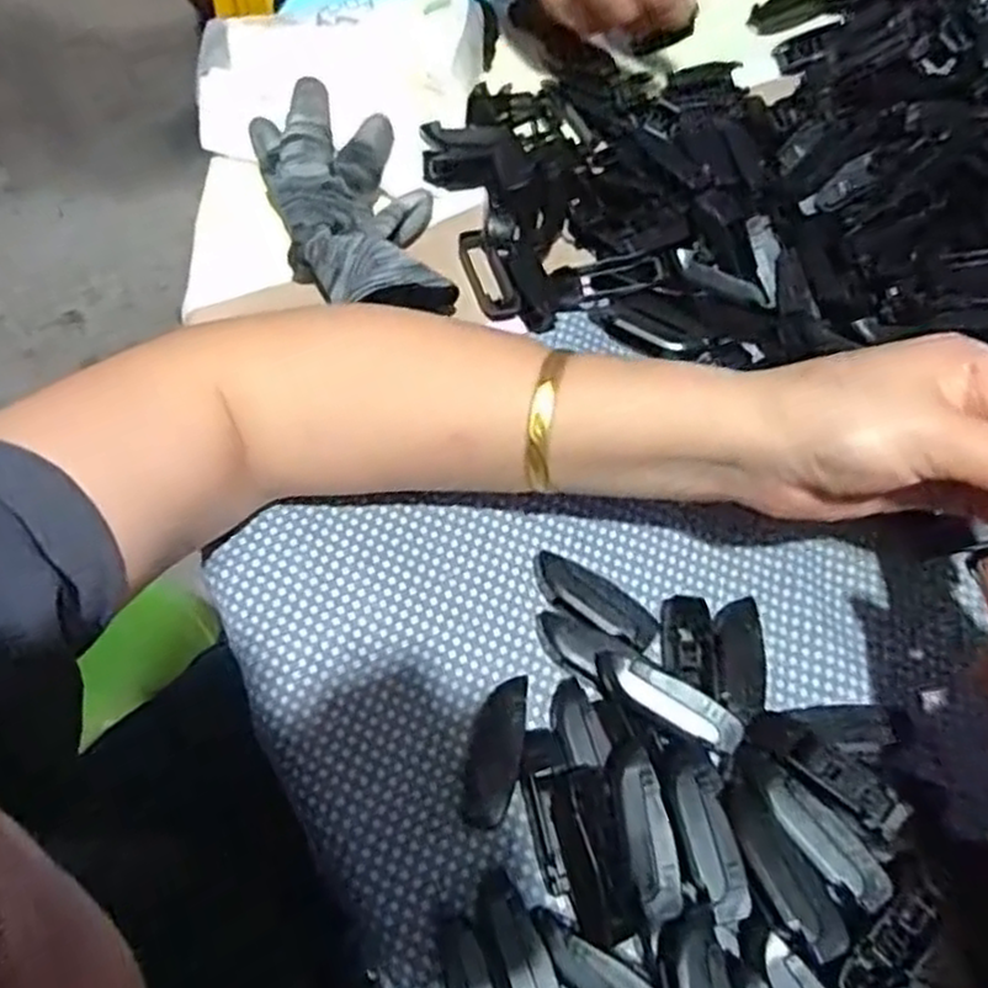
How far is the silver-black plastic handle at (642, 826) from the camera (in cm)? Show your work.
Opposite edges: (625, 744), (667, 922)
Actual span ≈ 6.2 cm
Apparent span = √((667 − 625)² + (922 − 744)²) = 183 px
Focal length ≈ 860 px
Distance = focal length × actual span / apparent span = 860 × 6.2 / 183 = 29.1 cm
